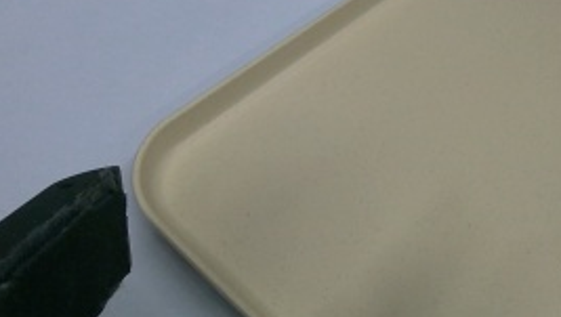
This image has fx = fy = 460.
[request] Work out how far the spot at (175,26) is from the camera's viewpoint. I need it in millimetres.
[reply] Its depth is about 256 millimetres.
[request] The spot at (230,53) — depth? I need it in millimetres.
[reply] Approximately 243 millimetres.
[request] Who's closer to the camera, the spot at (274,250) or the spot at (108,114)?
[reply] The closer one is the spot at (274,250).
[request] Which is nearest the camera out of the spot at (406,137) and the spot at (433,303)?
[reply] Pretty sure it's the spot at (433,303).
